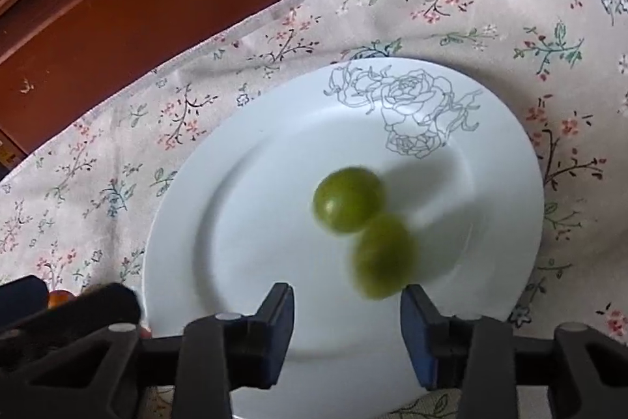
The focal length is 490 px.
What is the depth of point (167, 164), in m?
0.318
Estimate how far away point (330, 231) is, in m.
0.231
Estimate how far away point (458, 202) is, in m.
0.213
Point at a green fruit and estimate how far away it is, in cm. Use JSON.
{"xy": [350, 194], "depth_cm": 21.1}
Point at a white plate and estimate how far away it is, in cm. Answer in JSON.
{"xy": [235, 227], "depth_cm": 25.5}
